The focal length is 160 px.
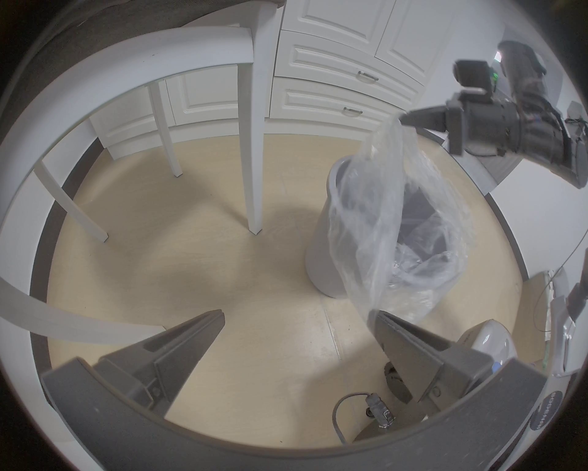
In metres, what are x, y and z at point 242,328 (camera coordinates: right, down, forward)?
(-0.107, 0.191, 0.291)

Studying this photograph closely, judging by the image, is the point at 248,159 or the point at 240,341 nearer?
the point at 248,159

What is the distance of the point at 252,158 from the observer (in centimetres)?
21.2

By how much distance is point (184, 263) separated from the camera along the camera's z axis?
1.093 feet

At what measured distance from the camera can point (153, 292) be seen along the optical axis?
0.284 meters

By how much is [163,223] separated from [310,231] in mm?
421

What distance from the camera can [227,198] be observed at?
446 millimetres

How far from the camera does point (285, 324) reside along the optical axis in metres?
0.310

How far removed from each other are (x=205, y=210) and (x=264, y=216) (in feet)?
0.573

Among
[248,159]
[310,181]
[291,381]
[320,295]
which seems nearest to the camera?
[248,159]

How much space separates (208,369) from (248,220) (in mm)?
336

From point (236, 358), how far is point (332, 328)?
0.696 feet

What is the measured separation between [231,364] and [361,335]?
292 millimetres

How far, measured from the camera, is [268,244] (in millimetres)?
396

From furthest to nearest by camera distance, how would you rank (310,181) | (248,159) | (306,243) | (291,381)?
(310,181) → (306,243) → (291,381) → (248,159)

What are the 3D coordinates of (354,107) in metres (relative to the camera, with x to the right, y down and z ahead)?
(0.289, -0.616, 0.603)

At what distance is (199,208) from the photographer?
41.3 cm

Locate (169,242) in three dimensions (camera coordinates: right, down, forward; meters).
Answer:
(-0.325, 0.017, 0.349)

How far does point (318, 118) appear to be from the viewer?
639 millimetres

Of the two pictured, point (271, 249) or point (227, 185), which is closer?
point (271, 249)

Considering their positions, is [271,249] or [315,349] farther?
[271,249]

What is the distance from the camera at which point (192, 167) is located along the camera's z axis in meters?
0.489
